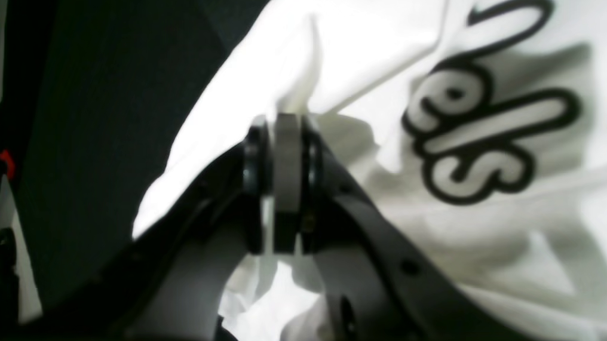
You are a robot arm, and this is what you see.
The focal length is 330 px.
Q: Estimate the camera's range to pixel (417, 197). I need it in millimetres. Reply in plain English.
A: The camera is separated from pixel (417, 197) by 115mm.
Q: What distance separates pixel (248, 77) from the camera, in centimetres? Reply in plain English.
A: Looking through the camera, pixel (248, 77) is about 15.2cm away.
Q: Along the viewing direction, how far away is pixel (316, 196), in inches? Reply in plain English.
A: Along the camera's viewing axis, pixel (316, 196) is 3.3in out.
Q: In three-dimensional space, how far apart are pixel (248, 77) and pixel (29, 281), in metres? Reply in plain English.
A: The distance separating pixel (248, 77) and pixel (29, 281) is roughly 0.549m.
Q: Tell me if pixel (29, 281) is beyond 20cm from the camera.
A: Yes
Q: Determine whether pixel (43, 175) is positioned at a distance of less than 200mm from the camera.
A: No
